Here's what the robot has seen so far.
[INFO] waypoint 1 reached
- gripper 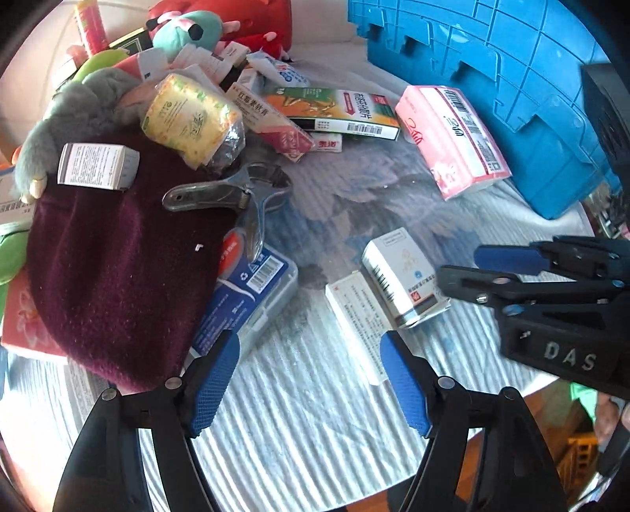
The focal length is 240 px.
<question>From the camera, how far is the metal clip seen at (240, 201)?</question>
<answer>6.7 inches</answer>
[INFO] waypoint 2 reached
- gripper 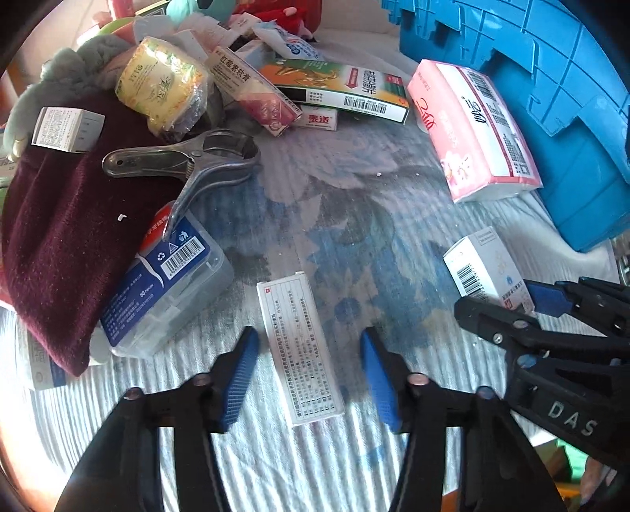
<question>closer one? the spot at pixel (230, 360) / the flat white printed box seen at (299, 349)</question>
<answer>The spot at pixel (230, 360)</answer>
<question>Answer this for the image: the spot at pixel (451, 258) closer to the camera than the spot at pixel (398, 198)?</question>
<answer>Yes</answer>
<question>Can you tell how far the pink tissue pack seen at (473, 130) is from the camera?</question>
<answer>4.4 inches</answer>
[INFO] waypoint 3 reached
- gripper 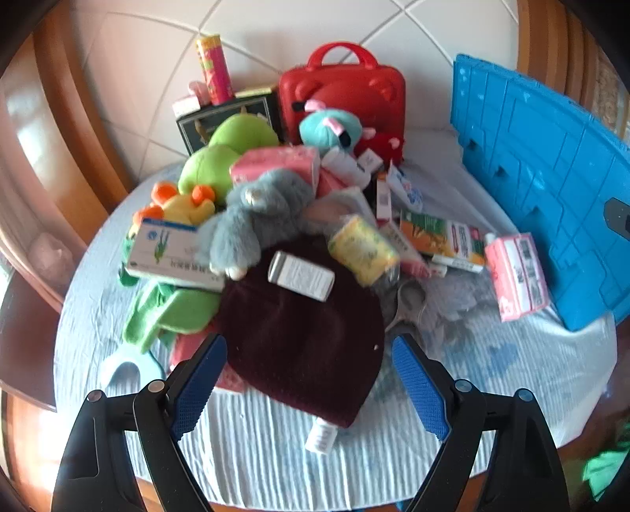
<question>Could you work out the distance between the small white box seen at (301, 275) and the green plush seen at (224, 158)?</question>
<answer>9.5 inches</answer>
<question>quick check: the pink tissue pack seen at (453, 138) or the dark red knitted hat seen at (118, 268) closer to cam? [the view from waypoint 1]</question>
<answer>The dark red knitted hat</answer>
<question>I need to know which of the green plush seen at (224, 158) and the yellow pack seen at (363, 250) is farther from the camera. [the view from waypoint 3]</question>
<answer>The green plush</answer>
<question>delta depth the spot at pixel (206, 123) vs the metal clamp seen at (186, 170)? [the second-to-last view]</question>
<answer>0.9 inches</answer>
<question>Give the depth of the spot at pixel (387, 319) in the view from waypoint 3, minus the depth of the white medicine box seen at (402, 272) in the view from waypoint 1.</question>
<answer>5.8 inches</answer>
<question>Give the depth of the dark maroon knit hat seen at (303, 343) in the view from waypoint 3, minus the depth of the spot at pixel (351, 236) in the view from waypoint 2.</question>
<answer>3.3 inches</answer>
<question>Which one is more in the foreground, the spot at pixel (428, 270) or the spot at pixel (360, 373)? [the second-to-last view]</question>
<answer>The spot at pixel (360, 373)</answer>
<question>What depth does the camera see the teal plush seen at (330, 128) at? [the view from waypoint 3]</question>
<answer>13.1 inches</answer>
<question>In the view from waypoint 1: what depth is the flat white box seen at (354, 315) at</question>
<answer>6.0 inches</answer>
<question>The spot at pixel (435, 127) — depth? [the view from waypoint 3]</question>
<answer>25.8 inches</answer>
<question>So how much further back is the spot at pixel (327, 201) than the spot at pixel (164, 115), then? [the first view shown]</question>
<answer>3.1 inches</answer>
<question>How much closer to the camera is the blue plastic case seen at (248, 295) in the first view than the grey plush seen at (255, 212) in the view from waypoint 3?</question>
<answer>3.7 inches</answer>
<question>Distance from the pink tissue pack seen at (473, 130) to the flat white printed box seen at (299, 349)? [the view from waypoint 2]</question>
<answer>6.7 inches</answer>
